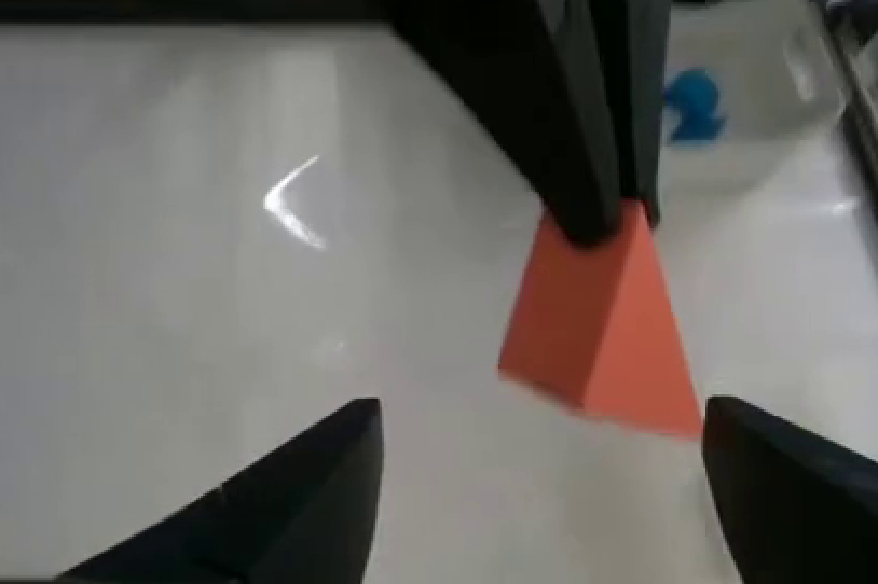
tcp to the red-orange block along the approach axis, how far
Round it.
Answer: 3 centimeters
